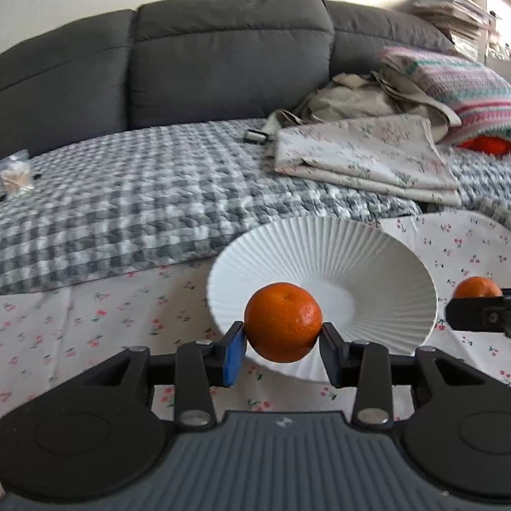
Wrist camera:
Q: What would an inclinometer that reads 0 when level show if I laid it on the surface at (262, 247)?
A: 27°
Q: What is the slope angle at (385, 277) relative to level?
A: 28°
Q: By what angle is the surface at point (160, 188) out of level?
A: 8°
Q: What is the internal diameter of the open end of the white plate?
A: 20 centimetres
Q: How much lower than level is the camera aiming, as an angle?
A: 40°
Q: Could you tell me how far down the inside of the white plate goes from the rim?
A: 4 centimetres
